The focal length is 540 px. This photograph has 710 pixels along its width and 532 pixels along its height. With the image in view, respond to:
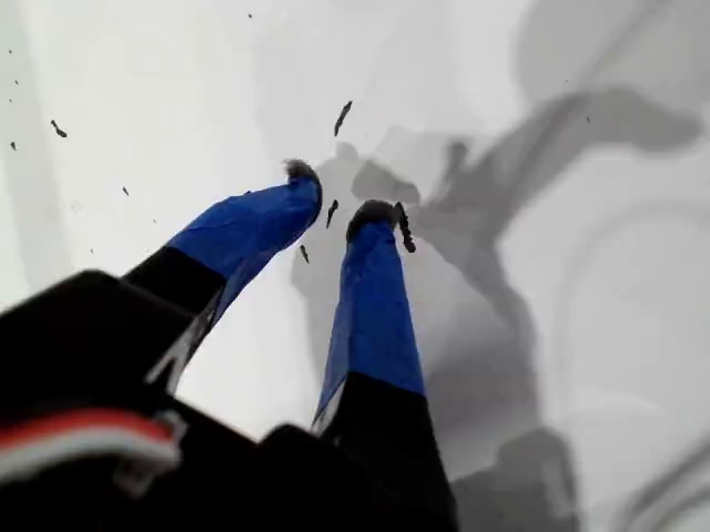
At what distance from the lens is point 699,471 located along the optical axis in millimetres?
153

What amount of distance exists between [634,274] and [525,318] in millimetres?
32

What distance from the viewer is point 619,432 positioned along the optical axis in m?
0.160

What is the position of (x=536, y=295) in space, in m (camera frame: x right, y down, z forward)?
(0.054, 0.009, 0.160)

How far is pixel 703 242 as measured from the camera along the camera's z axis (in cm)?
13.7

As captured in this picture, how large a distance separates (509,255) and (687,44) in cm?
6.7

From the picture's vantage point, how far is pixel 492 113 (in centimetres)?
15.3

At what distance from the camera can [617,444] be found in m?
0.162

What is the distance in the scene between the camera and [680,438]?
15.3 cm

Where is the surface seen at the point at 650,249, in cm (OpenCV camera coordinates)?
(7.9, -0.4, 14.5)

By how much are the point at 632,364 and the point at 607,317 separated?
15mm

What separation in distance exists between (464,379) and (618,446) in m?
0.048

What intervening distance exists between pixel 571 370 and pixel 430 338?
0.043 m

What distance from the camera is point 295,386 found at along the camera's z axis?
0.210 meters

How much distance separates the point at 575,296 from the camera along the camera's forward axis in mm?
155

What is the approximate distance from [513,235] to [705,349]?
5.7 cm

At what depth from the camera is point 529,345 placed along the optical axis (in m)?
0.165

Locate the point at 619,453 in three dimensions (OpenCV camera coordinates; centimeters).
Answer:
(7.9, 5.6, 16.2)
